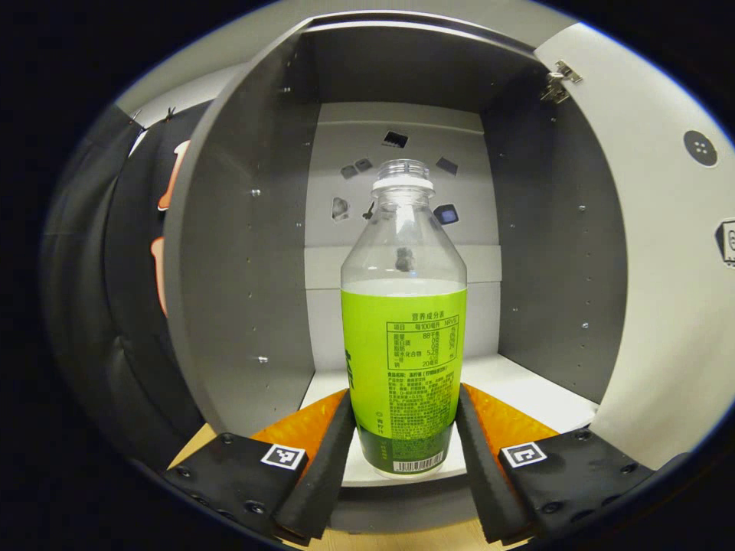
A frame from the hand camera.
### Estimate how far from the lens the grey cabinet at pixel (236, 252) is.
0.180 meters

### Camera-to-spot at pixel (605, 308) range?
0.153 meters

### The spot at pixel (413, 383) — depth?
0.093 meters

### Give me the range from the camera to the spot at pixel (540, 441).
0.052 meters

